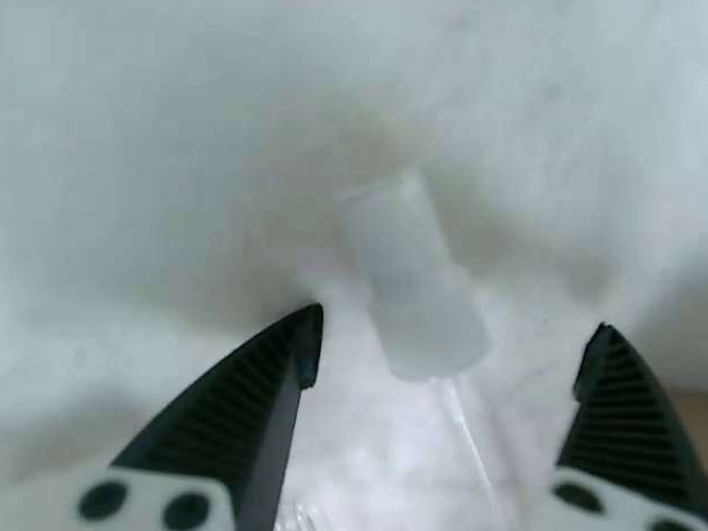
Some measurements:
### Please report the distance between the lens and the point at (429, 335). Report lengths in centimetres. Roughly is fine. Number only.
12

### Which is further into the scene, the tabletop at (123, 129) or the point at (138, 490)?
tabletop at (123, 129)

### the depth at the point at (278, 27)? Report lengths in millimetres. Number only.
102

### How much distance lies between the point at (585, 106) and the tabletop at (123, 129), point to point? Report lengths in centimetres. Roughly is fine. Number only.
10

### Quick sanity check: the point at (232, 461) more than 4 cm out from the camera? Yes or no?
Yes.

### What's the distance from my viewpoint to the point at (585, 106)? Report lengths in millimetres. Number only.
112

